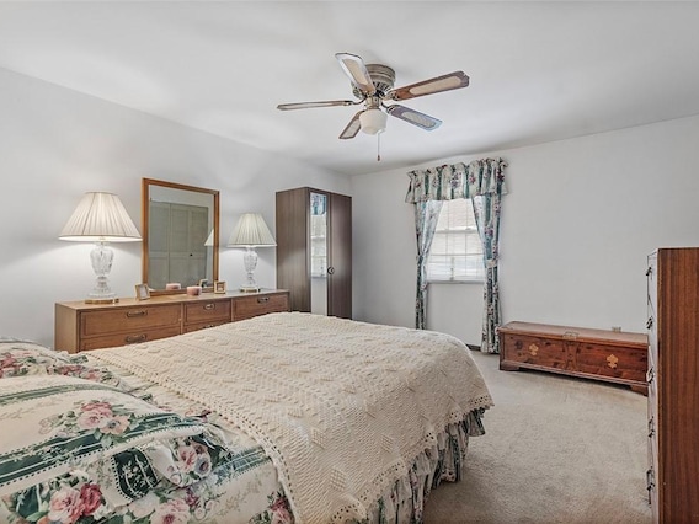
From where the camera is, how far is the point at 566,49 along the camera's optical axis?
2.28 m

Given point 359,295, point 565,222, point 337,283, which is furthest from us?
point 359,295

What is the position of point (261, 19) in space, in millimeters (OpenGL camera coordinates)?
(-490, 1359, -2019)

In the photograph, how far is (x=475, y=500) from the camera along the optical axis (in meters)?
1.79

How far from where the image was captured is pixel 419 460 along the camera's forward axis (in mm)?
1541

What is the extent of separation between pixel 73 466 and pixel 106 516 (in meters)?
0.11

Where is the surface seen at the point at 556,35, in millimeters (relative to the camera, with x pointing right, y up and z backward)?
(1253, 1369, -2140)

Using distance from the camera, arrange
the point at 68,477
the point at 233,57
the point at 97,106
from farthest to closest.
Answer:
1. the point at 97,106
2. the point at 233,57
3. the point at 68,477

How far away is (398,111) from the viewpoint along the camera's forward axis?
247 centimetres

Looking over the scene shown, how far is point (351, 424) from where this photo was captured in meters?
1.17

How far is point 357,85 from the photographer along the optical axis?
2252 mm

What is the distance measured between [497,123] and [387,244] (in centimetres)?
241

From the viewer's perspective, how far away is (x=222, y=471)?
2.83ft

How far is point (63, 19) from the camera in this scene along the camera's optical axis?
80.9 inches

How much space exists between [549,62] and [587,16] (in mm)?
452

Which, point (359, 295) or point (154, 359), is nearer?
point (154, 359)

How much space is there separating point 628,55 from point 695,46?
0.37 m

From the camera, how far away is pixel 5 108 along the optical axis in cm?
258

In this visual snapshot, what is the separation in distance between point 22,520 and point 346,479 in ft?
2.39

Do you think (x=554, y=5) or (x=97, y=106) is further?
(x=97, y=106)

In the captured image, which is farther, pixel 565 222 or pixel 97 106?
pixel 565 222

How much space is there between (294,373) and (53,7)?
7.68 feet

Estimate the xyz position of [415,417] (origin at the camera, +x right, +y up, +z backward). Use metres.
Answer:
(0.27, -0.64, -1.48)
